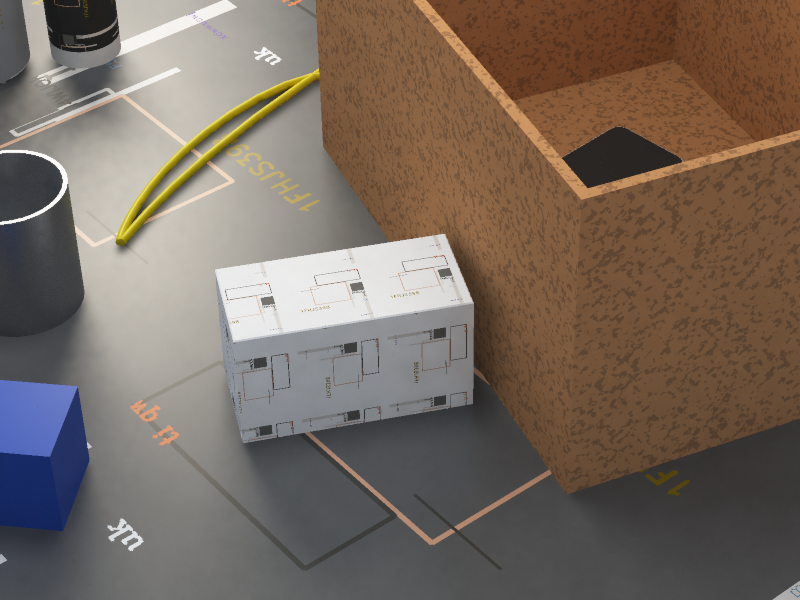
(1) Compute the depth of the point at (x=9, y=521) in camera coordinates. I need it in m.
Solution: The point at (x=9, y=521) sits about 1.18 meters away.
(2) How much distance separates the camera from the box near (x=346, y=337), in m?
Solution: Depth: 1.20 meters.
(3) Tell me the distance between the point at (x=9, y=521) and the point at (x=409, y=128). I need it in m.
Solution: About 0.36 meters, straight-line.
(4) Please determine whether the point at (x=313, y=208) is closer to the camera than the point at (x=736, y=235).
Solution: No.
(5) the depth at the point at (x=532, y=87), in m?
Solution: I'd say 1.52 meters.
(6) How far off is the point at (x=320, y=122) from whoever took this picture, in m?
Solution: Roughly 1.50 meters from the viewpoint.
